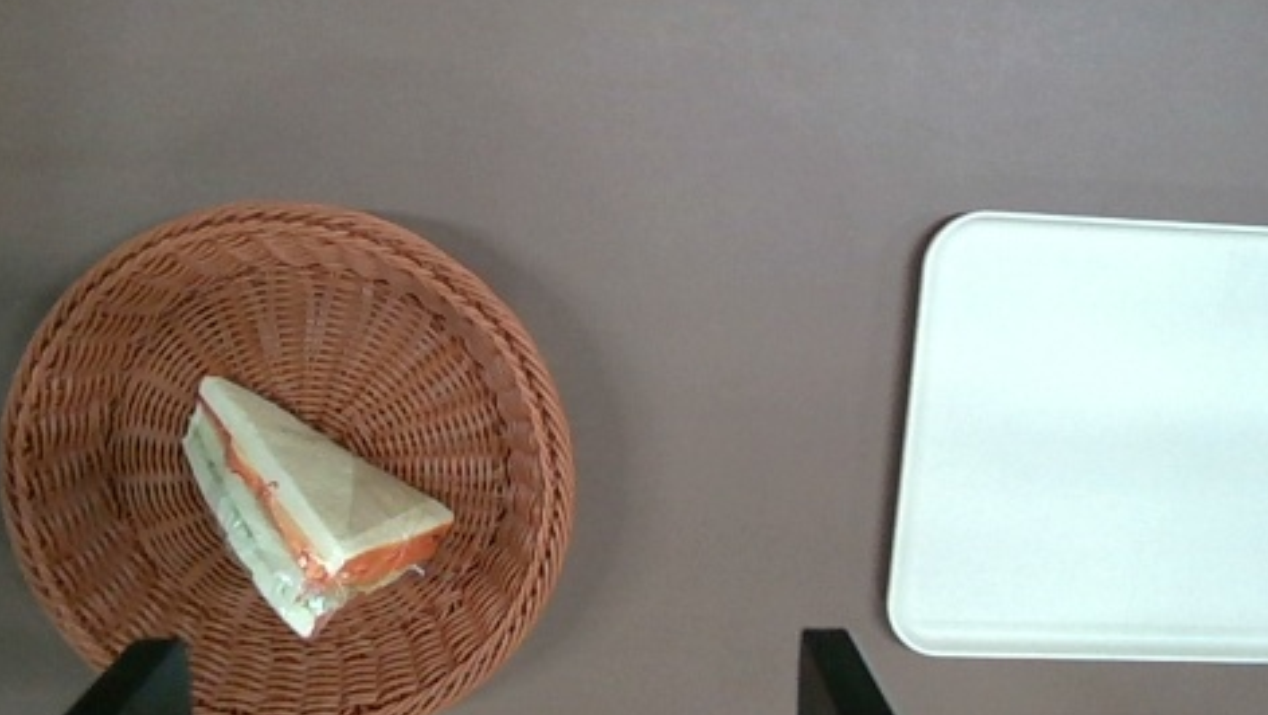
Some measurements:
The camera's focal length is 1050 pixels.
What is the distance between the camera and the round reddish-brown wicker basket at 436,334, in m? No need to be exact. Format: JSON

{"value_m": 0.57}

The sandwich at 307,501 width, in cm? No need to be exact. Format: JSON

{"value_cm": 8}

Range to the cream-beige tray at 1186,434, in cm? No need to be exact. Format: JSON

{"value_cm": 61}

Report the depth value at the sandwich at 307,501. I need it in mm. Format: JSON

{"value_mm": 484}

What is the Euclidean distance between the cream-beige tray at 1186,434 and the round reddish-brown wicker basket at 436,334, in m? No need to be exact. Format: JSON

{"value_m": 0.44}

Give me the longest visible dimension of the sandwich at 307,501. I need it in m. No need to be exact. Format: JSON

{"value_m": 0.13}

